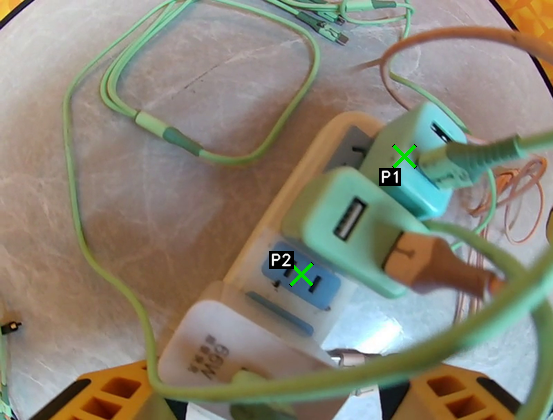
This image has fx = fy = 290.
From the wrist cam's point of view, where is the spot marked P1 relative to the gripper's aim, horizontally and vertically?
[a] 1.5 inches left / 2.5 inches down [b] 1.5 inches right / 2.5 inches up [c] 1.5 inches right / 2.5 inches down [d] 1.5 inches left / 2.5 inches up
b
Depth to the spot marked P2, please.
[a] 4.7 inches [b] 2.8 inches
a
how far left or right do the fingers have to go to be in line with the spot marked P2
0.3 inches right.
